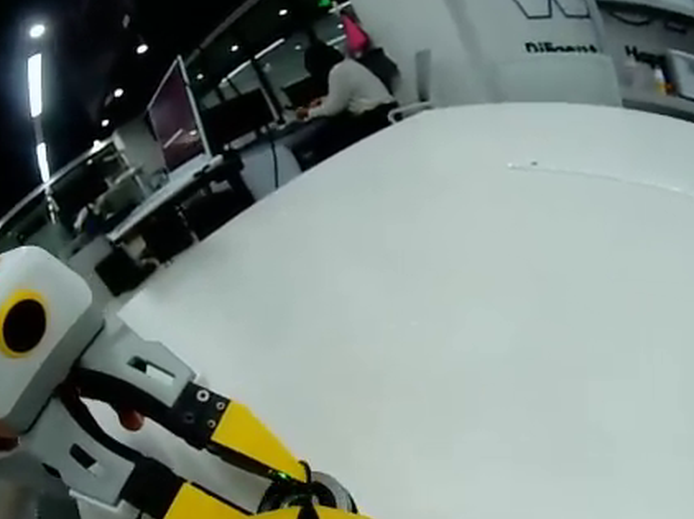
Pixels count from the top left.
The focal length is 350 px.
The surface at <469, 473> — depth?
Around 12.4 cm.
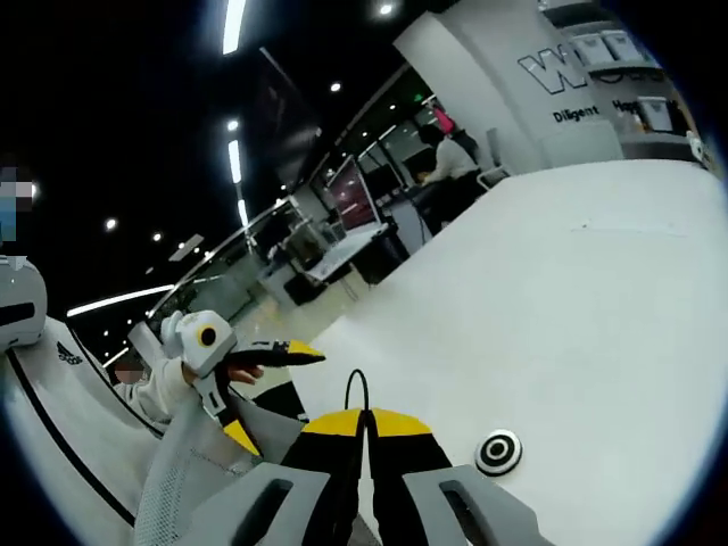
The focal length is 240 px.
The surface at <296, 275> — depth?
Around 368.0 cm.
